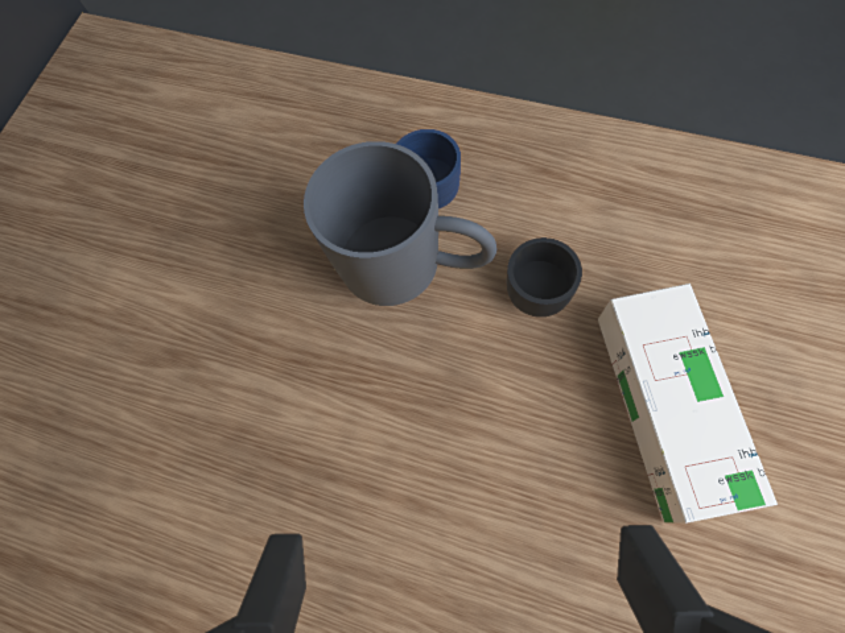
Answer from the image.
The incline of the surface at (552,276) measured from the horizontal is 0°.
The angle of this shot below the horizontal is 69°.
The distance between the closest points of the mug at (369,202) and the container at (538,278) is 1.3 cm.
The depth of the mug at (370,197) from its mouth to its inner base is 8.4 cm.
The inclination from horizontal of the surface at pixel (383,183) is 88°.
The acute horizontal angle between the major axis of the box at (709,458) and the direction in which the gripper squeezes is 81°.
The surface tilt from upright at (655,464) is 0°.
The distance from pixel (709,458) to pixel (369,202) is 28.4 cm.
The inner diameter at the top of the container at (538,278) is 4.4 cm.
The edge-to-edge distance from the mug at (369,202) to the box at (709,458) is 8.1 cm.
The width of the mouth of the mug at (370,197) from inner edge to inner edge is 7.8 cm.
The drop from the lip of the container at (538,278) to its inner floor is 2.8 cm.
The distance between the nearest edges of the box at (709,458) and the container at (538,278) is 2.2 cm.
